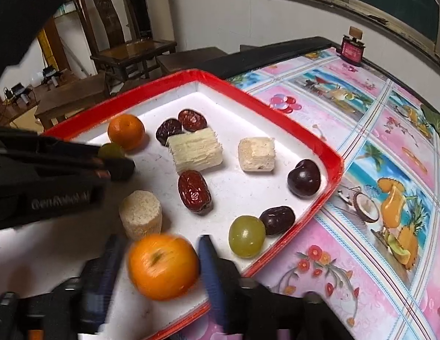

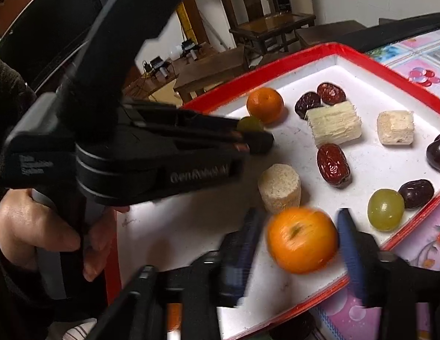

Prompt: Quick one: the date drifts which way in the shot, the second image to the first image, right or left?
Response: Left

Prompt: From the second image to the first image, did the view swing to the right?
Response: Yes

